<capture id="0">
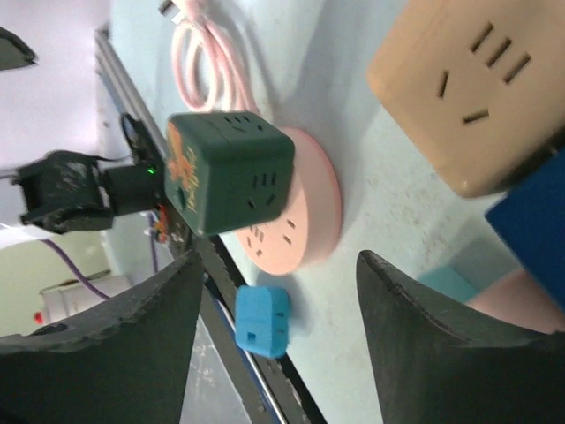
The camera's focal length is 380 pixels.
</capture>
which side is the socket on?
Right.
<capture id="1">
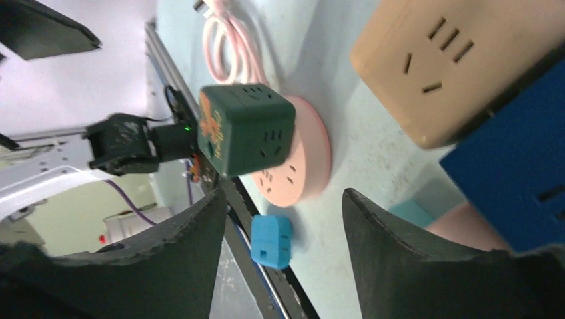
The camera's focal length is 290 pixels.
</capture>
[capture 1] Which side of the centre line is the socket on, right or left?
Right.
